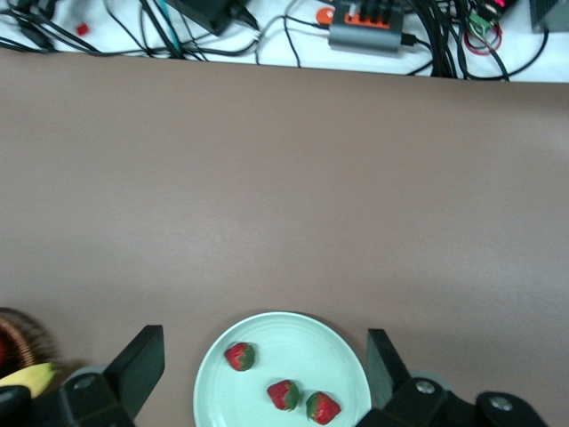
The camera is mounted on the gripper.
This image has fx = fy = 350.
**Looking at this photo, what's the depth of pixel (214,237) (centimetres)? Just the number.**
44.3

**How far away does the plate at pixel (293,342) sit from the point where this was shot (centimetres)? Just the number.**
41.1

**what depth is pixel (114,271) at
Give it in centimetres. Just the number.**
45.0

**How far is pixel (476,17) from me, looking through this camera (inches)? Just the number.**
17.0

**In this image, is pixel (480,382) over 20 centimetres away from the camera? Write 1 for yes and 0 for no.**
1

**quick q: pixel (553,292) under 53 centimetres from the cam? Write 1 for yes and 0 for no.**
1

